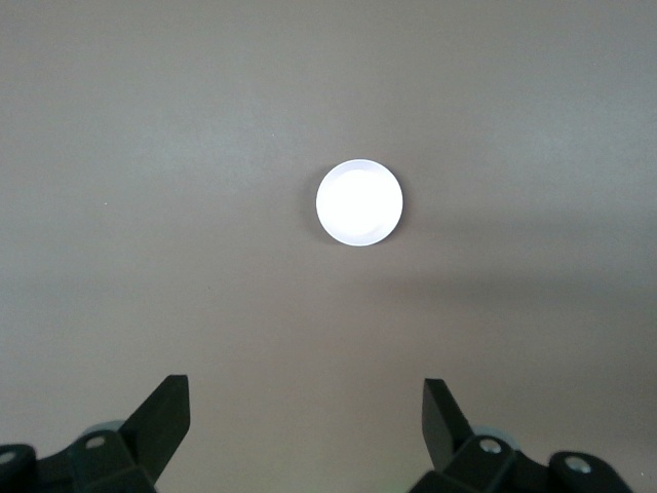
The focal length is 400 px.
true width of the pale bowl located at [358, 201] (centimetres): 12.6
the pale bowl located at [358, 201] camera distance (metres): 0.587
